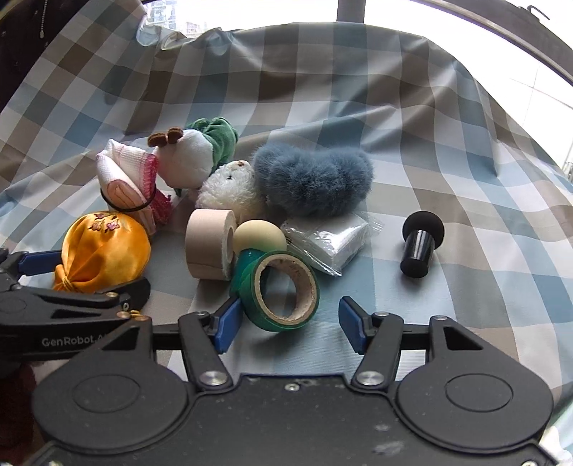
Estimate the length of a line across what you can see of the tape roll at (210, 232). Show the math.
Actual span ≈ 4.7 cm
Edges: (206, 279), (212, 209)
Span in pixels = √((212 − 206)² + (279 − 209)²) = 70 px
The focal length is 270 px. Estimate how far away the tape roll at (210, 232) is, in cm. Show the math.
Distance from the camera = focal length × actual span / span in pixels = 270 × 4.7 / 70 = 18.1 cm
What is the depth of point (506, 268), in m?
0.199
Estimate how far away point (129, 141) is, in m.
0.403
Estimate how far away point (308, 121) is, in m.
0.365
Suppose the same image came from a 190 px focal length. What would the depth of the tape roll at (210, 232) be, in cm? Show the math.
Distance from the camera = focal length × actual span / span in pixels = 190 × 4.7 / 70 = 12.8 cm
